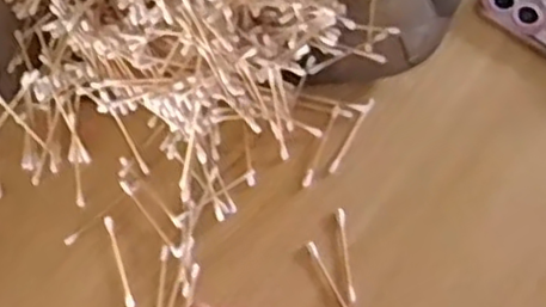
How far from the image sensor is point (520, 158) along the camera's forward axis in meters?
0.639

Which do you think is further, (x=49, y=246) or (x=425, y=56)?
(x=425, y=56)

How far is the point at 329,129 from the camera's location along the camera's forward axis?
2.093ft

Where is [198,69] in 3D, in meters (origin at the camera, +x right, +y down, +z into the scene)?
(-0.055, -0.061, 0.591)

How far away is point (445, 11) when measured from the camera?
60.3 centimetres

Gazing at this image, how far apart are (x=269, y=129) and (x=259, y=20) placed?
83mm

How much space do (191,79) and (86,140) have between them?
0.096 meters

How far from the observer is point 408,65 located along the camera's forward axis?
0.658m

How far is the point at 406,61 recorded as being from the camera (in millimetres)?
657

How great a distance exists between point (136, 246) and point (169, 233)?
0.084ft

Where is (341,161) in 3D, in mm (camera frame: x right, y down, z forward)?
(52, 6, 633)

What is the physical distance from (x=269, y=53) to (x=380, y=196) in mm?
138

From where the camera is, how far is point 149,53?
601mm

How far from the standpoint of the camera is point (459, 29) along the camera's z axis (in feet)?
2.255

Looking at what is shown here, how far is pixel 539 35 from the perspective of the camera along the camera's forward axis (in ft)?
2.252

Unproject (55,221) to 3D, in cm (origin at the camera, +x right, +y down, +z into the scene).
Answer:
(-16.2, 5.1, 59.2)

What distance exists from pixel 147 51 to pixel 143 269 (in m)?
0.161

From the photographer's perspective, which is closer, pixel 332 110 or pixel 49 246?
pixel 49 246

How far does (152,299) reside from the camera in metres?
0.575

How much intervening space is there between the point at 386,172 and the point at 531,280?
129mm

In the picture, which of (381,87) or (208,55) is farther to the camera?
(381,87)
